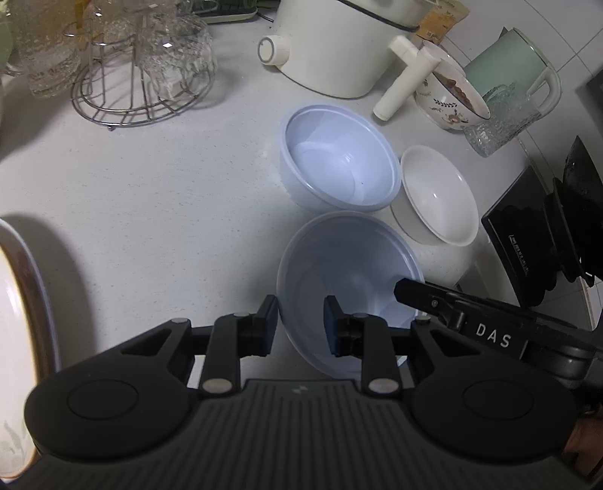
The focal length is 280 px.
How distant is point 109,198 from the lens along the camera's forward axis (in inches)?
7.57

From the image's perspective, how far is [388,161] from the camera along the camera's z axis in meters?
0.264

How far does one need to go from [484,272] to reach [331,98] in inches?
12.07

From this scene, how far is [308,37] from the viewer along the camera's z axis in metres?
0.259

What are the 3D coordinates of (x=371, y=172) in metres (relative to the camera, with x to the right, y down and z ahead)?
(0.070, -0.066, 0.279)

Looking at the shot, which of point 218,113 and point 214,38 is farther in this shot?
point 214,38

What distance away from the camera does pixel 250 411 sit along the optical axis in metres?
0.051

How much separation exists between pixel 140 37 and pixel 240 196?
171mm

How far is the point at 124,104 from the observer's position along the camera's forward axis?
22.6cm

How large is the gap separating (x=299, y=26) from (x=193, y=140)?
175mm

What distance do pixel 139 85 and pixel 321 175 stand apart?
0.740 feet

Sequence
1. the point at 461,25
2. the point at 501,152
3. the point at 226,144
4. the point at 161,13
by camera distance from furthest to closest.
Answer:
the point at 461,25 > the point at 501,152 > the point at 226,144 > the point at 161,13

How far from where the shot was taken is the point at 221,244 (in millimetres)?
215

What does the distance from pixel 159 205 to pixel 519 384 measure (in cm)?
24.1

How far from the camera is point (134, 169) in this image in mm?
209

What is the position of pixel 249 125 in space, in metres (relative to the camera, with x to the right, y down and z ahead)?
(-0.053, -0.113, 0.270)

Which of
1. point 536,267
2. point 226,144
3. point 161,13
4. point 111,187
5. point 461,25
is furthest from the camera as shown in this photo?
point 461,25

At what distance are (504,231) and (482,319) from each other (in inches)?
13.23

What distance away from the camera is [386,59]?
28.1 cm

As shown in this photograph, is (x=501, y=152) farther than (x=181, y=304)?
Yes

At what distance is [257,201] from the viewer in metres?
0.241

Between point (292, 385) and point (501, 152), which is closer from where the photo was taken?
point (292, 385)

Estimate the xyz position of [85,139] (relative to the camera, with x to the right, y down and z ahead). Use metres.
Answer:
(-0.206, -0.093, 0.200)
